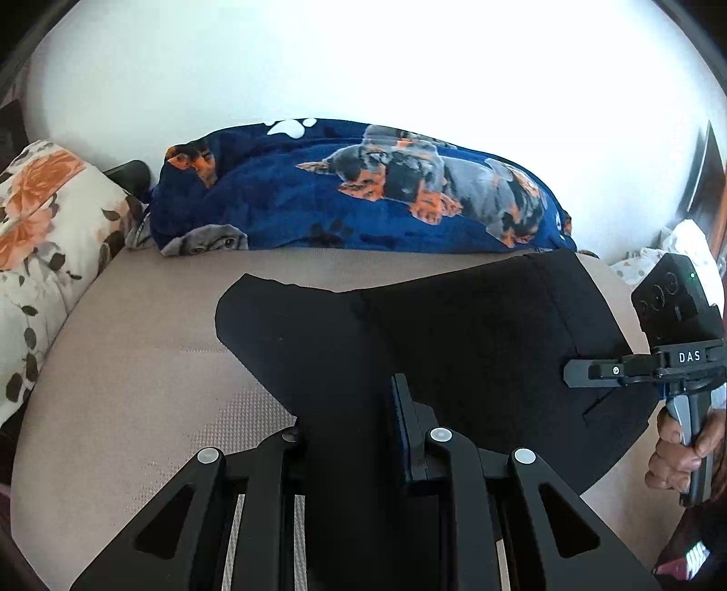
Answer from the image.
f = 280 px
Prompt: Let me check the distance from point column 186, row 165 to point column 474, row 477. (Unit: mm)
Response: 445 mm.

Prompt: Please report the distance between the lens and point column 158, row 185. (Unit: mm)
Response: 299 mm.

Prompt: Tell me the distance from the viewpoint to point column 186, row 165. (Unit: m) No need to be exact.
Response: 0.30 m.

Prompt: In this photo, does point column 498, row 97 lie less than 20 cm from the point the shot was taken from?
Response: No.

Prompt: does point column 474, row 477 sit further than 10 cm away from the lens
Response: No.

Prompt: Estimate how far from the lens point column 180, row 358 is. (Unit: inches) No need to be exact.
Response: 9 in.

